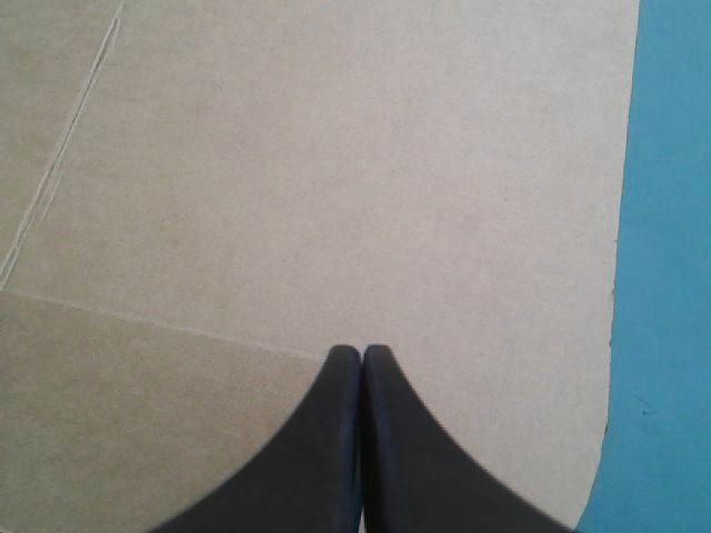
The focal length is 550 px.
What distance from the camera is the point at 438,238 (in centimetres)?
26.8

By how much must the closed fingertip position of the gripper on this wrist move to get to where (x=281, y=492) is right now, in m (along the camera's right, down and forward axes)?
(-0.010, -0.002, -0.055)

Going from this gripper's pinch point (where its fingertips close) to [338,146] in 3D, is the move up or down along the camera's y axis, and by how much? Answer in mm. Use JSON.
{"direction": "up", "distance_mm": 81}

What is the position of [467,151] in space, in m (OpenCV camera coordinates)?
(0.058, -0.046, 0.282)

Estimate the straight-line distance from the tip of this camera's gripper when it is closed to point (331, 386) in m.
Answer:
0.026

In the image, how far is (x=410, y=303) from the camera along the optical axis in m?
0.258

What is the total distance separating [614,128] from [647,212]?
0.156 feet

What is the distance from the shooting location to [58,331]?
0.830 ft

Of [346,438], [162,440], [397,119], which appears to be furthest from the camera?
[397,119]

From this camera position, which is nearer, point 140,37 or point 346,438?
point 346,438

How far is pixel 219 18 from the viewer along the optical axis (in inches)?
12.05

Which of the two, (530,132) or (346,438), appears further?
(530,132)

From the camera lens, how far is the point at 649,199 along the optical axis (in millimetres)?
275

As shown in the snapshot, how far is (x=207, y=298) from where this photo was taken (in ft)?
0.847

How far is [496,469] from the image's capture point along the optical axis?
0.775ft

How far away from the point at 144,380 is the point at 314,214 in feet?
0.355

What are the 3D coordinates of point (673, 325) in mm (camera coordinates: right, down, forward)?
(148, 39, 256)

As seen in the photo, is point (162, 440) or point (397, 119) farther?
point (397, 119)

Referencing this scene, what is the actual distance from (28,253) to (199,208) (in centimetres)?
8.2

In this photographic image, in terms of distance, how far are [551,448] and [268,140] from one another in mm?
197

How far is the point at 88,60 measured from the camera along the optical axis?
297 mm

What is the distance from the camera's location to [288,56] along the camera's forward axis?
0.982ft

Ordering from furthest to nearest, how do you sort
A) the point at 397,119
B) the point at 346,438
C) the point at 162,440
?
the point at 397,119
the point at 162,440
the point at 346,438

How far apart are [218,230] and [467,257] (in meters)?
0.122

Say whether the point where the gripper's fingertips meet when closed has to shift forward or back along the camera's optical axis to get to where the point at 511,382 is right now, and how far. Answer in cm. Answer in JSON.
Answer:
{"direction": "forward", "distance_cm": 12.5}

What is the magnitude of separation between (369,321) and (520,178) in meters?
0.106

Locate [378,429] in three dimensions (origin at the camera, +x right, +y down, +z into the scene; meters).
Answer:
(0.004, 0.029, 0.086)
